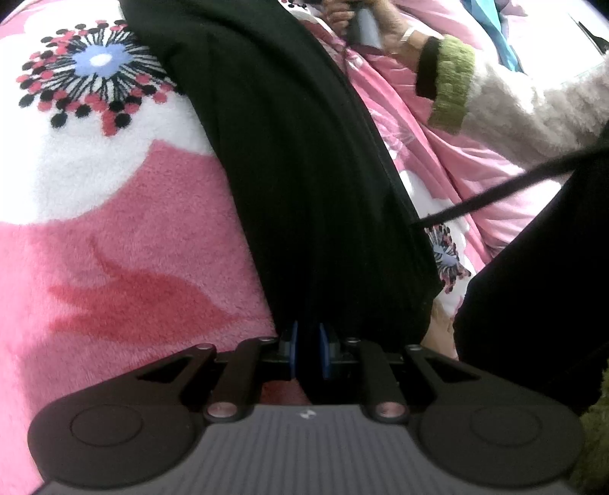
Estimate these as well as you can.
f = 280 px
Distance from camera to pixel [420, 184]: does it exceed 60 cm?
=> Nope
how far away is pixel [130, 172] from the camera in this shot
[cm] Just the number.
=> 11.5
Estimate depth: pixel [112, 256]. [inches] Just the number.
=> 4.0
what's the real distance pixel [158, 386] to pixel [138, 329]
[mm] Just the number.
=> 49
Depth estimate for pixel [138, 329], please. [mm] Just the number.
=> 101
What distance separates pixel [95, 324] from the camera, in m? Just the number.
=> 0.089
